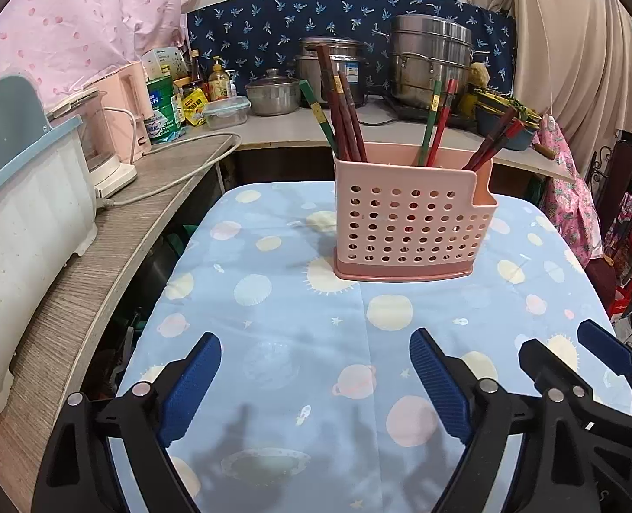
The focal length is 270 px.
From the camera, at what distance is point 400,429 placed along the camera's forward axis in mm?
186

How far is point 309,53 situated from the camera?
2.229 feet

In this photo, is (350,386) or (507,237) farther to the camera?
(507,237)

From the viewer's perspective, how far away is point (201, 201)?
0.616 metres

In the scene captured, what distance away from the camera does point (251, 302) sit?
0.294 meters

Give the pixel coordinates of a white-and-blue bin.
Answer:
[14, 203]

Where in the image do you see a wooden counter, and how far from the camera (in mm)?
(109, 254), 268 mm

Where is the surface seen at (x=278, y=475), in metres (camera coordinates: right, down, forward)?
(-0.031, 0.179, 0.162)

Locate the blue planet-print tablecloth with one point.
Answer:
[295, 324]

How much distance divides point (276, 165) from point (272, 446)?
70.1 cm

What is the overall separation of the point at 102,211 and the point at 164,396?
45.3 centimetres

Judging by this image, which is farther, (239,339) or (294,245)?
(294,245)

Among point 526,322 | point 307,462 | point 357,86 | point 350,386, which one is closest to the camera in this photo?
point 307,462

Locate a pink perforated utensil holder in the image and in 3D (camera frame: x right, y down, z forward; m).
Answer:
[412, 220], at (0.097, -0.036, 0.253)

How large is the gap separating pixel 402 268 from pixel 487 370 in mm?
153

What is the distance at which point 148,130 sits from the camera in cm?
60.3

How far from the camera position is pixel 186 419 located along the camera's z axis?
6.8cm

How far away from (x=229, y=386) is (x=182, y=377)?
0.175 metres

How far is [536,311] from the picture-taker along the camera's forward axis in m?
0.252

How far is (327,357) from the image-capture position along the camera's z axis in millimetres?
243

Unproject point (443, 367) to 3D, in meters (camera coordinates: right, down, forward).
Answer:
(0.044, 0.038, 0.079)
